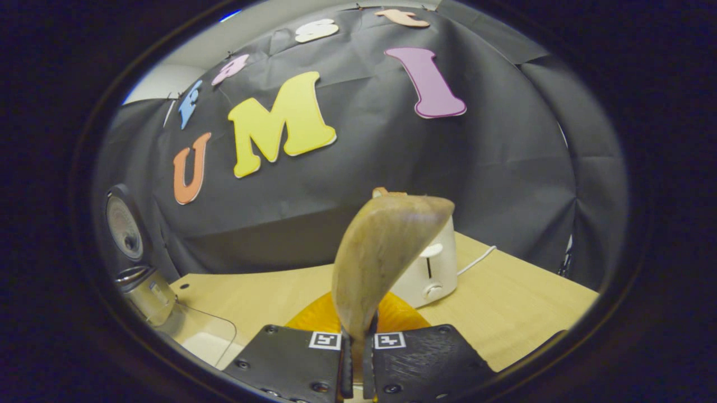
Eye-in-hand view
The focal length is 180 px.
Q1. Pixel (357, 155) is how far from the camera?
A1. 43.2cm from the camera.

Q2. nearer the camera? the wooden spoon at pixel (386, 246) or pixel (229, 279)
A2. I'd say the wooden spoon at pixel (386, 246).

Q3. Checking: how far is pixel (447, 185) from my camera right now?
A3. The depth is 45.0cm.

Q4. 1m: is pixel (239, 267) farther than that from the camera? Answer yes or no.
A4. No.

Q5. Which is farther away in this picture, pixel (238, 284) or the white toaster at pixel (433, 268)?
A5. Pixel (238, 284) lies farther out.

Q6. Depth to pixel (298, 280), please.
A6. Pixel (298, 280) sits about 43.0cm away.

